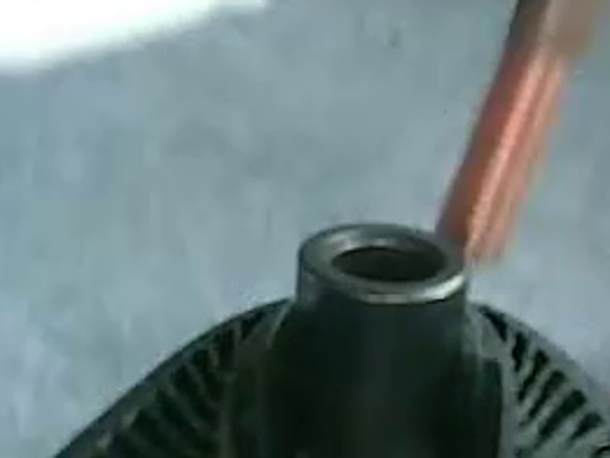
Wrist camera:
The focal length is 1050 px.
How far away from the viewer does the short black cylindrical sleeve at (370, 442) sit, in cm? 11.7 centimeters
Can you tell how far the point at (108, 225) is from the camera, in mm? 334 millimeters
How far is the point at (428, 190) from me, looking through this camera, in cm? 35.9 centimeters
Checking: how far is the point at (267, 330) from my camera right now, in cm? 12.0 centimeters
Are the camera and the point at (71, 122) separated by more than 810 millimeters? no
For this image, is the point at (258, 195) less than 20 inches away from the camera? yes
